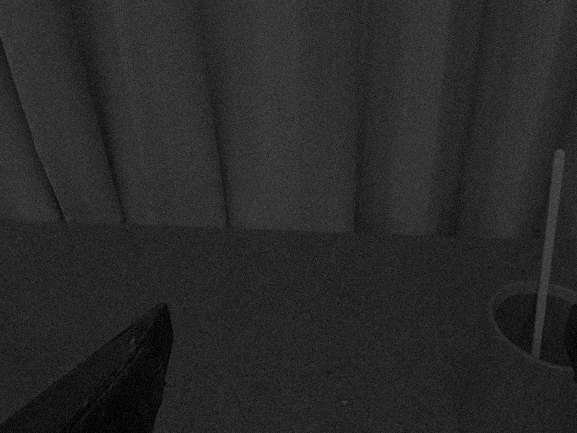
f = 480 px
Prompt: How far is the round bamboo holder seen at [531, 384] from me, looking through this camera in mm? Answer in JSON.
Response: {"answer_mm": 286}

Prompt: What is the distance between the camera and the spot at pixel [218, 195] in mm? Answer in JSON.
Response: {"answer_mm": 639}

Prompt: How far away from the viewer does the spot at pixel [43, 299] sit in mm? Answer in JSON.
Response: {"answer_mm": 542}

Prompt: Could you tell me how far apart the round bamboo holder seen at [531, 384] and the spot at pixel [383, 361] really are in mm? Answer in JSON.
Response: {"answer_mm": 174}

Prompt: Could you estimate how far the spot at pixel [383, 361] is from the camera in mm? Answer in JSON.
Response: {"answer_mm": 446}

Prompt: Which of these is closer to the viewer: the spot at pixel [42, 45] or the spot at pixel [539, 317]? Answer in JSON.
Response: {"answer": "spot at pixel [539, 317]"}

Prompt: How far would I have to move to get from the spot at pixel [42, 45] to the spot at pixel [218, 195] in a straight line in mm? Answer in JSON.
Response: {"answer_mm": 260}

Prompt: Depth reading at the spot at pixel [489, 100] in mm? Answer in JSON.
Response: {"answer_mm": 556}

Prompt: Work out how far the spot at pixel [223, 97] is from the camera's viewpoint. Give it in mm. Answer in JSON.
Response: {"answer_mm": 581}

